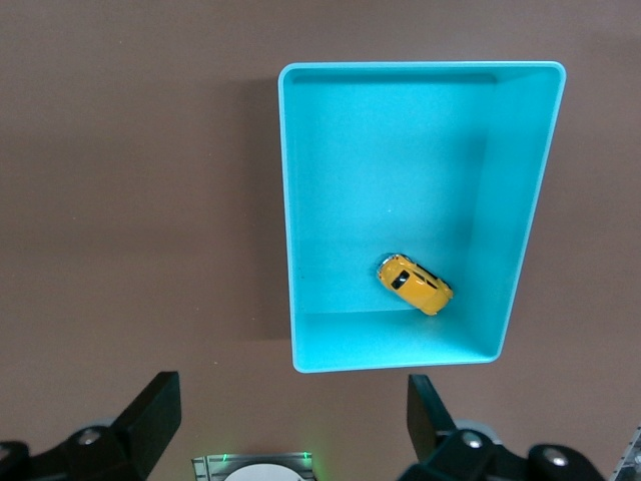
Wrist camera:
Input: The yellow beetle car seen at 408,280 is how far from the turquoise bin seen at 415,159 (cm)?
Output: 14.3
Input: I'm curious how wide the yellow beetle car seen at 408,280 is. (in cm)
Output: 4.6
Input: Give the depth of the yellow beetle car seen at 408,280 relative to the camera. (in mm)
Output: 469
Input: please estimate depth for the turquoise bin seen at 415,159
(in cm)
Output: 44.6
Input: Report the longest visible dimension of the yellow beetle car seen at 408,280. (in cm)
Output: 9.9
